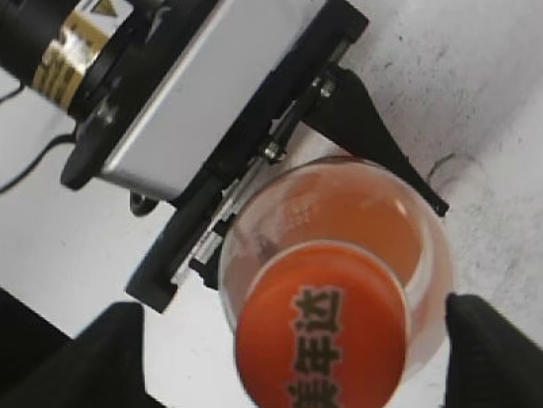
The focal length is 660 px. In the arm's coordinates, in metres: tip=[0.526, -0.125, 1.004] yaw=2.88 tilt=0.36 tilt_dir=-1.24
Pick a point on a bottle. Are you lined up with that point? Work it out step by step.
Bottle: at (336, 273)
Spot straight below the gripper: (296, 353)
Gap right in the image ≈ 0.009 m
Gap up in the image ≈ 0.018 m
Image right, in the arm's axes = (cos(yaw), sin(yaw)) = (cos(2.88), sin(2.88)) = (-0.966, 0.259)
Image up, in the arm's axes = (-sin(yaw), cos(yaw)) = (-0.259, -0.966)
Move = gap right × image right + gap up × image up = 0.009 × (-0.966, 0.259) + 0.018 × (-0.259, -0.966) = (-0.013, -0.015) m
Goal = tip + move = (0.526, -0.125) + (-0.013, -0.015) = (0.513, -0.140) m
Length of the move = √((-0.013)² + (-0.015)²) = 0.01985 m
Lined up (within 0.02 m)? 0.01985 < 0.02, so yes
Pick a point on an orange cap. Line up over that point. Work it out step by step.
Orange cap: at (321, 330)
Spot straight below the gripper: (296, 353)
Gap right in the image ≈ 0.006 m
Gap up in the image ≈ 0.009 m
Image right, in the arm's axes = (cos(yaw), sin(yaw)) = (cos(2.88), sin(2.88)) = (-0.966, 0.259)
Image up, in the arm's axes = (-sin(yaw), cos(yaw)) = (-0.259, -0.966)
Move = gap right × image right + gap up × image up = 0.006 × (-0.966, 0.259) + 0.009 × (-0.259, -0.966) = (-0.008, -0.007) m
Goal = tip + move = (0.526, -0.125) + (-0.008, -0.007) = (0.518, -0.132) m
Length of the move = √((-0.008)² + (-0.007)²) = 0.011 m
Lined up already (within 0.02 m)? 0.011 < 0.02, so yes
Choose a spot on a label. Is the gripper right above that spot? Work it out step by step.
Label: at (102, 11)
Spot straight below the gripper: (296, 353)
Gap right in the image ≈ -0.085 m
Gap up in the image ≈ 0.080 m
Image right, in the arm's axes = (cos(yaw), sin(yaw)) = (cos(2.88), sin(2.88)) = (-0.966, 0.259)
Image up, in the arm's axes = (-sin(yaw), cos(yaw)) = (-0.259, -0.966)
Move = gap right × image right + gap up × image up = -0.085 × (-0.966, 0.259) + 0.080 × (-0.259, -0.966) = (0.061, -0.099) m
Goal = tip + move = (0.526, -0.125) + (0.061, -0.099) = (0.587, -0.224) m
Length of the move = √(0.061² + (-0.099)²) = 0.116 m
Lined up (within 0.02 m)? 0.116 ≥ 0.02, so no
